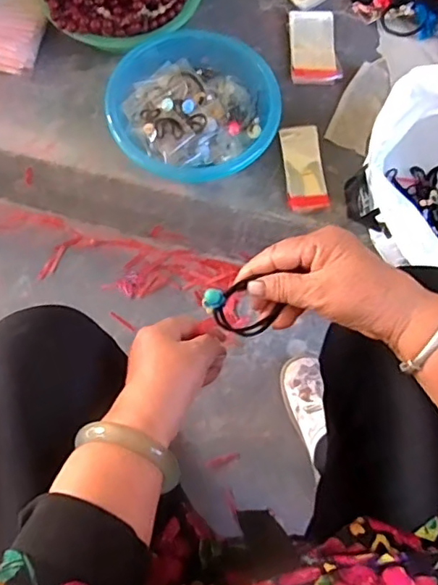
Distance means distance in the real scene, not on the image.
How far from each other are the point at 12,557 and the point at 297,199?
0.573 metres

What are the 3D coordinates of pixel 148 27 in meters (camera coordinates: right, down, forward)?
(-0.099, -0.371, 0.763)

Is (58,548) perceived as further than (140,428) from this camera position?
No

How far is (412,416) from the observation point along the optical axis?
1.452ft

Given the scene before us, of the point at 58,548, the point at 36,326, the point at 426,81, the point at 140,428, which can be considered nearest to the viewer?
the point at 58,548

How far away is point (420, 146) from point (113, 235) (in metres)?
0.494

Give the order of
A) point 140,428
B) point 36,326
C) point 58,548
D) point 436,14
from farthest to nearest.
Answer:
1. point 436,14
2. point 36,326
3. point 140,428
4. point 58,548

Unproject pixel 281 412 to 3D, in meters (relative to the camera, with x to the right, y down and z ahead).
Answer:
(0.095, 0.184, 0.857)

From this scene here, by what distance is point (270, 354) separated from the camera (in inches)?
34.76

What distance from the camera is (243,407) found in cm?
85.8

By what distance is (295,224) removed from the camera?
2.496 feet

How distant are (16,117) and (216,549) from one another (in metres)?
0.637

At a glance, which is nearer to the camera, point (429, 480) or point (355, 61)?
point (429, 480)

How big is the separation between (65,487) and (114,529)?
0.042 metres

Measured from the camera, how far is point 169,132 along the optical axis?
0.716 meters

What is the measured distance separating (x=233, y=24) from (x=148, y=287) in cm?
43.5

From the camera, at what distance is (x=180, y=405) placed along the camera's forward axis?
15.49 inches

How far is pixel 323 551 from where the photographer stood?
372 mm

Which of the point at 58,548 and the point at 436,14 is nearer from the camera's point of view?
the point at 58,548

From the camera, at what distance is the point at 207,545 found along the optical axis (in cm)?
43.7

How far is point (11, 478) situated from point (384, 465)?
0.285m

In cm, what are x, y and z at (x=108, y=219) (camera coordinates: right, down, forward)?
(-18.2, -12.1, 89.8)

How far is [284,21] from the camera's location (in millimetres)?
859
